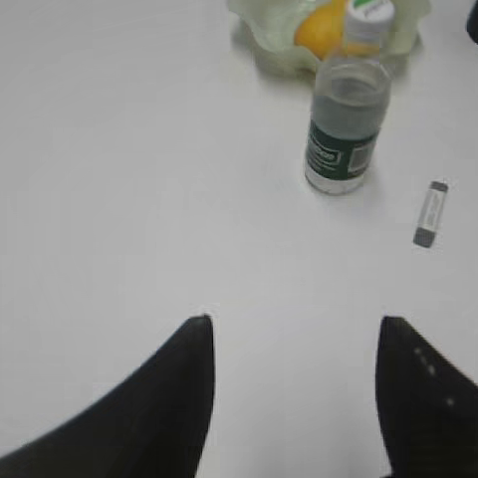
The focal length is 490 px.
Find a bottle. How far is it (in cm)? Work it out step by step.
Location: (351, 97)
Opposite edges: (313, 91), (388, 100)
Apparent size = √((388 − 313)² + (100 − 91)²) = 76 px
Real size ≈ 5.4 cm
Distance from the camera = focal length × real size ÷ apparent size = 490 × 5.4 ÷ 76 = 34.8 cm
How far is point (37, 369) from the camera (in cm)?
34.8
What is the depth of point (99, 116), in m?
0.479
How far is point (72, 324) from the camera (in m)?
0.367
